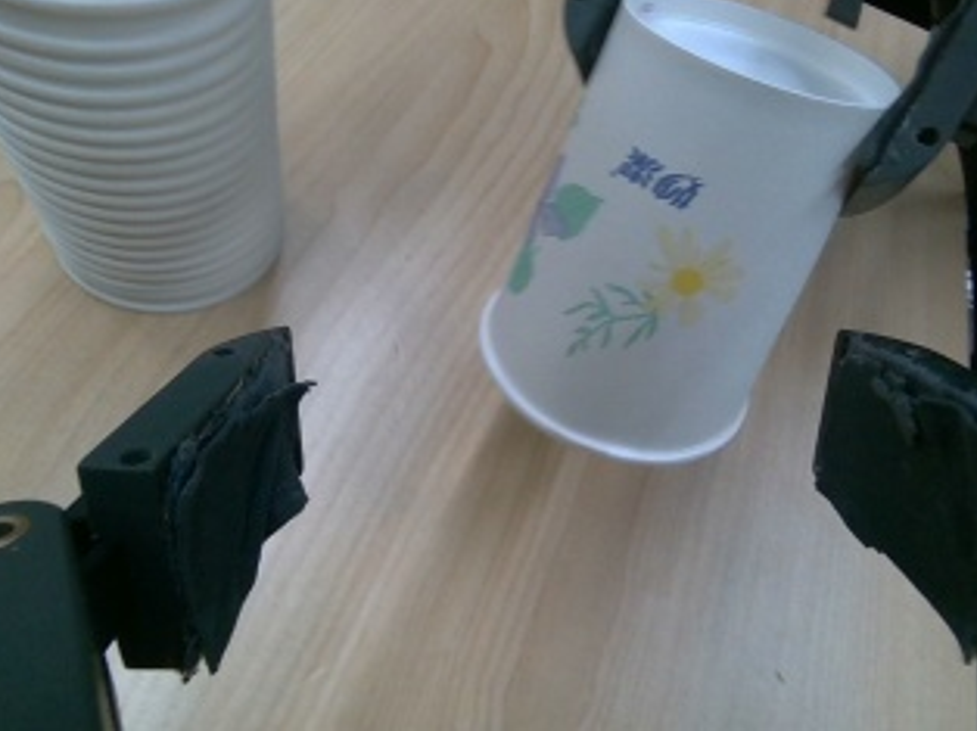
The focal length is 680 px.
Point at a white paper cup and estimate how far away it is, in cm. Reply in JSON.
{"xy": [732, 107], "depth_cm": 11.6}
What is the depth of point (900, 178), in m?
0.119
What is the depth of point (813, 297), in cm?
27.7
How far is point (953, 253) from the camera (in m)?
0.312
